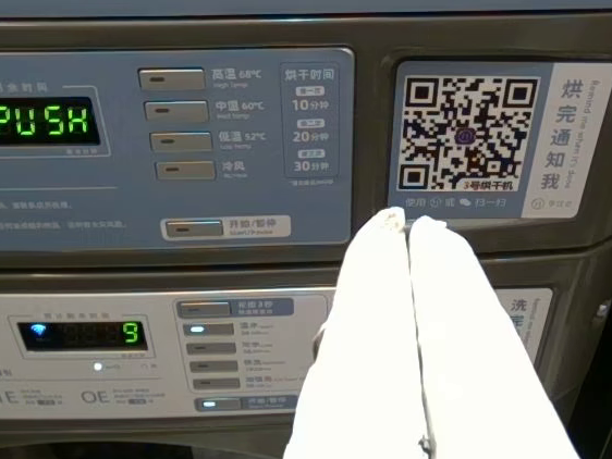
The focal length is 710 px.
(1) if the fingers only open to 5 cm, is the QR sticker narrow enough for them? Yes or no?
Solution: No.
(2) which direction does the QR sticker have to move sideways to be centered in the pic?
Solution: left
